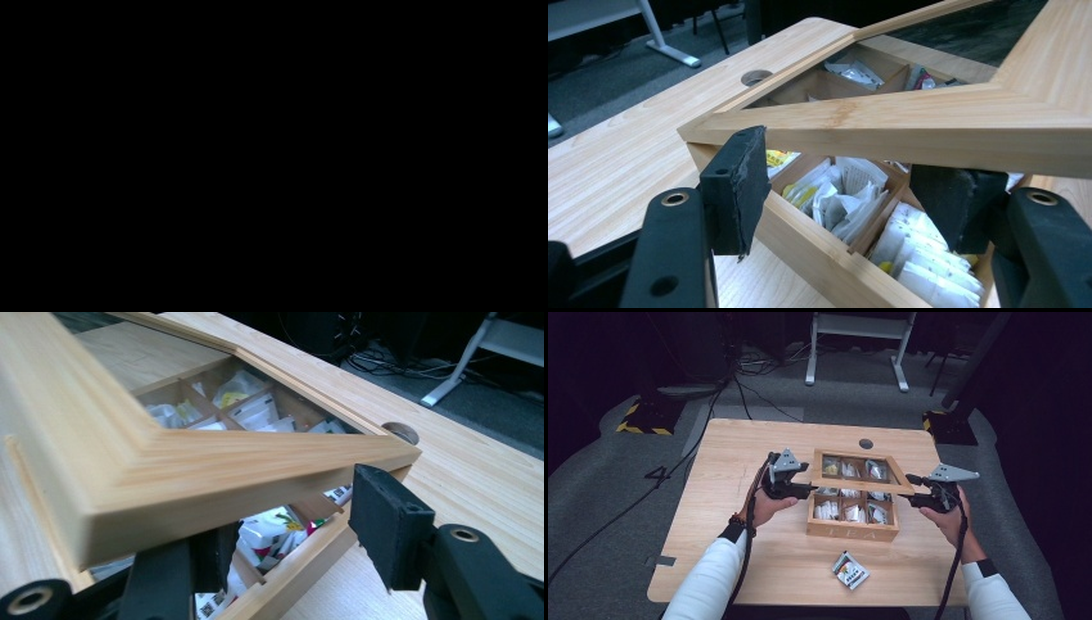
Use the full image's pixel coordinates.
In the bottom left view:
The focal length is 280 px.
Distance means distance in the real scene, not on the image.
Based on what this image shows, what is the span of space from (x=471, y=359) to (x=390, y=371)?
0.459 meters

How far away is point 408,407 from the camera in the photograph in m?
0.401

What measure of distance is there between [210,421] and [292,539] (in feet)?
0.423

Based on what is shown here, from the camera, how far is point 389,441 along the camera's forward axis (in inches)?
8.02

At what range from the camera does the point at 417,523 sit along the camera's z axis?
0.069m

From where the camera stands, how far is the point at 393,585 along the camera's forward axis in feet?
0.244

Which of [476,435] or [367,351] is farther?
[367,351]

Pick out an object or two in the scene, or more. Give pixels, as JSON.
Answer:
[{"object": "lid", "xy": [193, 471]}]

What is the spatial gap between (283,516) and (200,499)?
14.2cm

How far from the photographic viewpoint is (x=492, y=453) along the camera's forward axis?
1.124 ft

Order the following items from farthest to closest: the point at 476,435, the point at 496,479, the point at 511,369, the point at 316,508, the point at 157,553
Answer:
the point at 511,369 → the point at 476,435 → the point at 496,479 → the point at 316,508 → the point at 157,553

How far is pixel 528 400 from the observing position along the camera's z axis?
159.9 centimetres

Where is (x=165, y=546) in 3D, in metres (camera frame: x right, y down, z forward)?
(-0.024, 0.018, 0.064)

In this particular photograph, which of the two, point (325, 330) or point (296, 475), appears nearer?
point (296, 475)

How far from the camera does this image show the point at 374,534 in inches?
3.23

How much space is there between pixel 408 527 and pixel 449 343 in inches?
85.85

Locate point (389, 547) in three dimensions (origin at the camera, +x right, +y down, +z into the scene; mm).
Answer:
(32, 22, 74)

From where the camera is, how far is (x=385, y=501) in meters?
0.076
